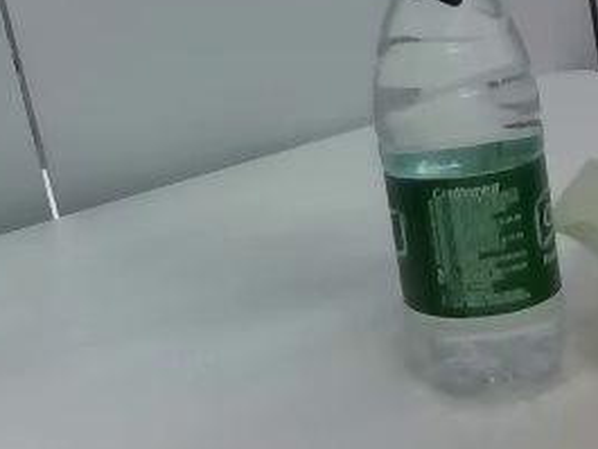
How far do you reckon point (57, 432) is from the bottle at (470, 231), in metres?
They're about 0.193 metres apart.
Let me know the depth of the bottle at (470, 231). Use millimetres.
I'd estimate 502 millimetres.
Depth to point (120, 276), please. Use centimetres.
Point (120, 276) sits about 74.2 centimetres away.
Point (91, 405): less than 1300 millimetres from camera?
yes
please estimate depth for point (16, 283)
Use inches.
30.1 inches or so.
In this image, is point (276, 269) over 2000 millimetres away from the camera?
no
